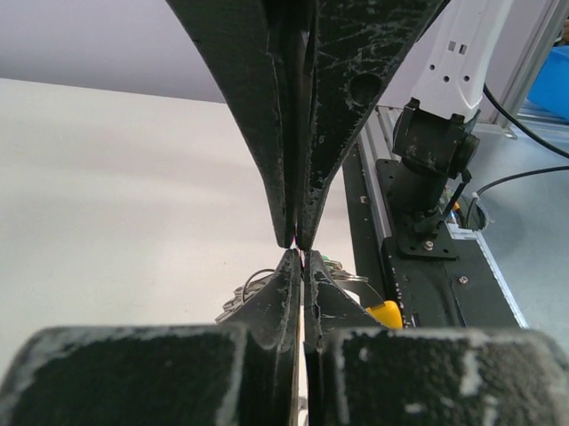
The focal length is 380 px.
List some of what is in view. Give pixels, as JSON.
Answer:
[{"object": "yellow key", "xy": [385, 312]}]

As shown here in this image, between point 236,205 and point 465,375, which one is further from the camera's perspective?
point 236,205

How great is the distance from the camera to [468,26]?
33.7cm

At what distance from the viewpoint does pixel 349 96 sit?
88 millimetres

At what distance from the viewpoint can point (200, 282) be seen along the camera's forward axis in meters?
0.379

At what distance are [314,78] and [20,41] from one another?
0.809 metres

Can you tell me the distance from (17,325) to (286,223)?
0.310 meters

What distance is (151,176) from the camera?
1.660 ft

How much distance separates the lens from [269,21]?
0.076 meters

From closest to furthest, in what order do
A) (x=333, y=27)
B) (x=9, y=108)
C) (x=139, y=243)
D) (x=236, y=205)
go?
1. (x=333, y=27)
2. (x=139, y=243)
3. (x=236, y=205)
4. (x=9, y=108)

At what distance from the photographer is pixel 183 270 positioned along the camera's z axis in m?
0.389

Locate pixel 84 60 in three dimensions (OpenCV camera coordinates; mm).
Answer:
(-357, -273, 708)

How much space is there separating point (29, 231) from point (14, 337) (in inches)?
5.20

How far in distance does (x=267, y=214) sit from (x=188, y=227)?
0.306 ft

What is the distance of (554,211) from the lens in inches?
20.64

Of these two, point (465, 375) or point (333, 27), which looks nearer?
point (465, 375)

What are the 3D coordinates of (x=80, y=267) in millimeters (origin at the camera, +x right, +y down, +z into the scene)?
(-197, 53, 381)

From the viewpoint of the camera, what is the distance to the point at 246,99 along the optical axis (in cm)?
9.5
